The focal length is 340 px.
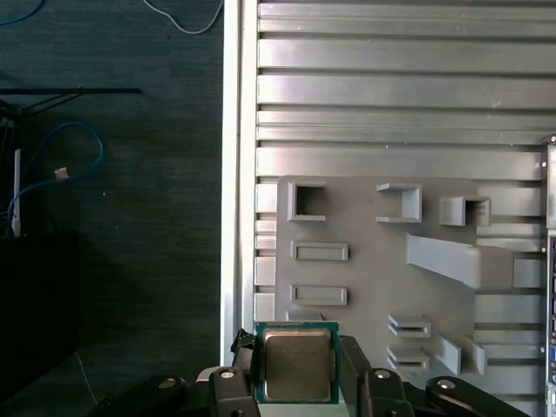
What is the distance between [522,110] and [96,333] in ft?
4.502

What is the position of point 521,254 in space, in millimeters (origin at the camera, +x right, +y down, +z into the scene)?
(272, 47, 380)

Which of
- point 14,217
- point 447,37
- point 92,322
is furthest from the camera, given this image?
point 92,322

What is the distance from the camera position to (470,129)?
37.9 centimetres

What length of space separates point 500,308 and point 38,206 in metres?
1.408

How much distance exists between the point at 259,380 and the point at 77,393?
142.0 centimetres

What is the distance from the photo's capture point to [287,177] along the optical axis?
373mm

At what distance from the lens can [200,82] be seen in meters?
1.232

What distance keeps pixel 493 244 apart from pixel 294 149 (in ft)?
0.806

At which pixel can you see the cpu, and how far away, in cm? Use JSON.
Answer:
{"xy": [297, 362], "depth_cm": 14.9}

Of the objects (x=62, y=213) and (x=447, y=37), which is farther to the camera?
(x=62, y=213)

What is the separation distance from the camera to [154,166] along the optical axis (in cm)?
123.4

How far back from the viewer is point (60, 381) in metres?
1.229

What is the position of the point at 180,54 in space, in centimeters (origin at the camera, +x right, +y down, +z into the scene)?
(-35.4, -57.2, 123.2)

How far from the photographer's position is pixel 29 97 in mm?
1178

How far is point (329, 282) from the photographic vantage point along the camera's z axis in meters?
0.371

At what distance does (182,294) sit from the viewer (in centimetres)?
123.3

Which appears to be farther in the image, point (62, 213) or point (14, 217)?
point (62, 213)
